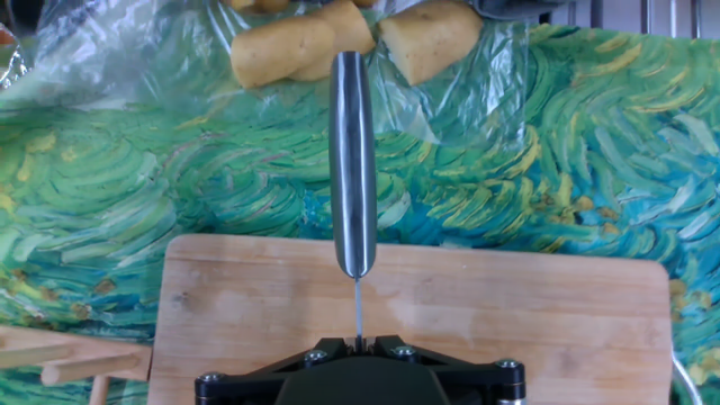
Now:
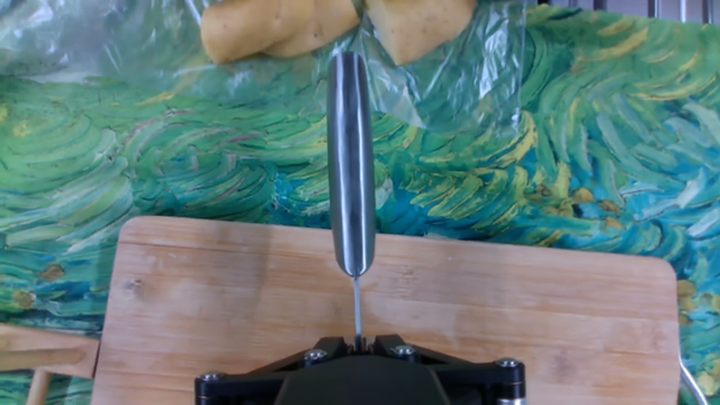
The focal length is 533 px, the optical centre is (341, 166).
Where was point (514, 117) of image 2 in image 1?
[519, 131]
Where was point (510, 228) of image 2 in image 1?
[517, 236]
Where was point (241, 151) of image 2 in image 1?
[271, 169]
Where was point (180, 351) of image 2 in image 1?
[226, 355]
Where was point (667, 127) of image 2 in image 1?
[660, 137]
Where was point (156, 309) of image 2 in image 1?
[203, 318]
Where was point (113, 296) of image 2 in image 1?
[162, 308]
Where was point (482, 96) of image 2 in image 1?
[489, 112]
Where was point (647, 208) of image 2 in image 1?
[642, 213]
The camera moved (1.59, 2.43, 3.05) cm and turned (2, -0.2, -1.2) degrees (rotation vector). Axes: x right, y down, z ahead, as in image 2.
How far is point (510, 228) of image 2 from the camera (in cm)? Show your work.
Match in image 1: (517, 236)
Lens distortion: small
Without the rotation = (517, 236) rotated by (-2, 0.2, 1.2) degrees = (518, 259)
Disparity in y = 259 − 228 = 31 px
Pixels from centre = 259 − 166 = 93 px
Depth = (focal length × move down − pixels from centre × move ahead) / disparity = (533 × 2.43 − 93 × 3.05) / 31 = (1295.19 − 283.65) / 31 = 1011.54 / 31 = 32.6 cm
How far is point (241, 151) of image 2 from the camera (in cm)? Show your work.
Match in image 1: (271, 169)
Lens distortion: small
Without the rotation = (271, 169) rotated by (-2, 0.2, 1.2) degrees = (273, 186)
Disparity in y = 186 − 151 = 35 px
Pixels from centre = 186 − 166 = 20 px
Depth = (focal length × move down − pixels from centre × move ahead) / disparity = (533 × 2.43 − 20 × 3.05) / 35 = (1295.19 − 61) / 35 = 1234.19 / 35 = 35.3 cm
